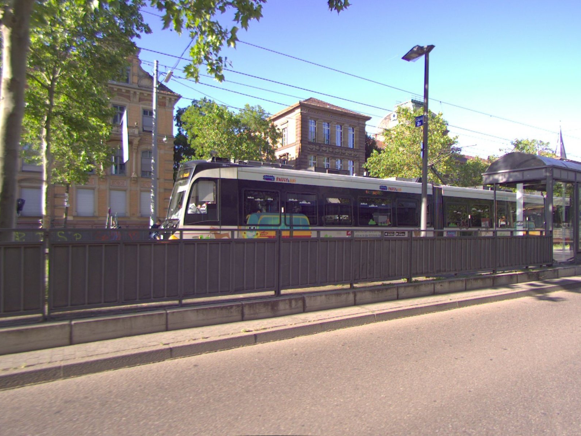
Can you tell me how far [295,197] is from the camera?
13.5 metres

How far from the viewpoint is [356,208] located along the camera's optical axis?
15.1 metres

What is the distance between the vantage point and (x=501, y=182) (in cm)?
1195

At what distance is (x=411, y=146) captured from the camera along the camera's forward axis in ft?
125

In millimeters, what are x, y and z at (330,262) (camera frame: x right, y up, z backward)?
(639, -691, -5764)

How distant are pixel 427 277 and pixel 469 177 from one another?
45485mm

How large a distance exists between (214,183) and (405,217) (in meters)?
12.2

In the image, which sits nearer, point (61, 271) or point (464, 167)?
point (61, 271)

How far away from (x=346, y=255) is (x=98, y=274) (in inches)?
144

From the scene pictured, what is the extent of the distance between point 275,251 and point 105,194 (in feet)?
110

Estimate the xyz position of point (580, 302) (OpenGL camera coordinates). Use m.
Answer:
(5.42, -1.53, -6.89)

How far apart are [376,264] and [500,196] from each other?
18.5 m

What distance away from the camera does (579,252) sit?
10827 mm

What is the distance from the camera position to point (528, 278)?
342 inches

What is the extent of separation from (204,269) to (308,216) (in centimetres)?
942

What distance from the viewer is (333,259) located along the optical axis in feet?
19.1

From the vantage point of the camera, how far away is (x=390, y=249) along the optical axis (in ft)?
21.4

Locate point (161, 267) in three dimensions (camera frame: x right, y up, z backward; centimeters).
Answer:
(-157, -58, -427)

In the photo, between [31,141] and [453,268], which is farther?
[31,141]

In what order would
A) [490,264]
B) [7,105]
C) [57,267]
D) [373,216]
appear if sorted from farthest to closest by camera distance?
[373,216] > [490,264] > [7,105] > [57,267]

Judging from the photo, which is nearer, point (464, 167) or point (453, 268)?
point (453, 268)

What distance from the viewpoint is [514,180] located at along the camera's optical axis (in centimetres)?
1042

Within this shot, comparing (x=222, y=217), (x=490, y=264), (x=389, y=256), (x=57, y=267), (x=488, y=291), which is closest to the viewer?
(x=57, y=267)
